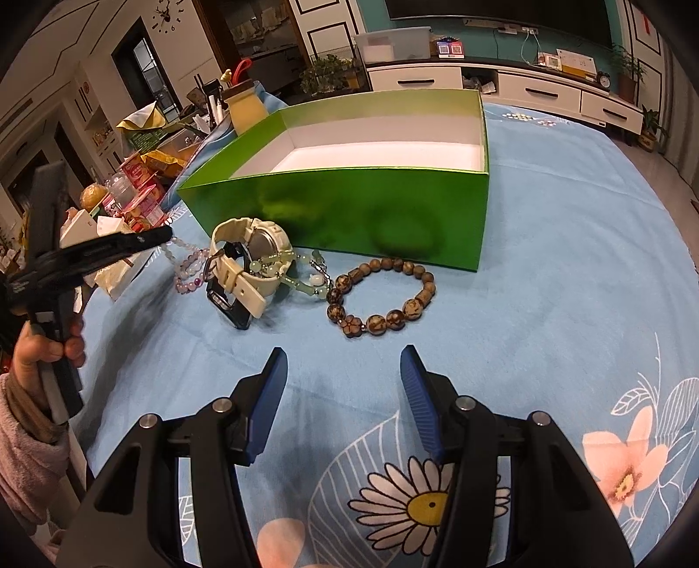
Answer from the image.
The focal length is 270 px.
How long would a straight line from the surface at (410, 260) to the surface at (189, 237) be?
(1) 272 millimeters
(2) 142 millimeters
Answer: (1)
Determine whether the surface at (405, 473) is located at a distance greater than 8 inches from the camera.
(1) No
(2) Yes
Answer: (1)
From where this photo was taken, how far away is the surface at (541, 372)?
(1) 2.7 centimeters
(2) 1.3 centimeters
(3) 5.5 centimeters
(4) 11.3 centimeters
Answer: (4)
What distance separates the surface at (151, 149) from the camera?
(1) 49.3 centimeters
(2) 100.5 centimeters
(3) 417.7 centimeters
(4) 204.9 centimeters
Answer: (1)
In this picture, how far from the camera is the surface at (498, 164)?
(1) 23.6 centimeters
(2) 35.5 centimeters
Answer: (1)
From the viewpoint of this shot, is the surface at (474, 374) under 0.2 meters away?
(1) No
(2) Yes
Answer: (2)
